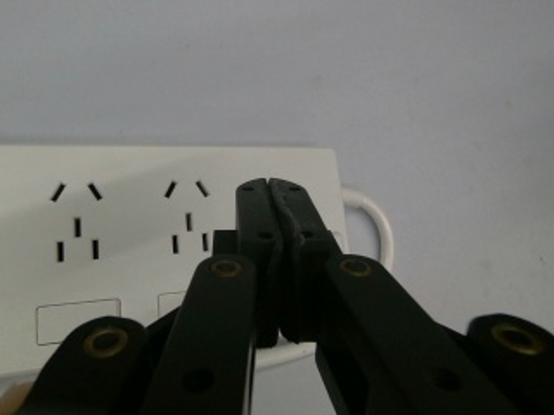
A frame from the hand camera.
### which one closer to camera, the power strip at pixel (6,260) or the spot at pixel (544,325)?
power strip at pixel (6,260)

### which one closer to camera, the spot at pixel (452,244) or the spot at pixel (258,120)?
spot at pixel (258,120)

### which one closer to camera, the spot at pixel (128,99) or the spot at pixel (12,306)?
spot at pixel (12,306)

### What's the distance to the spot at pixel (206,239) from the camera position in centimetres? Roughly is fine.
16

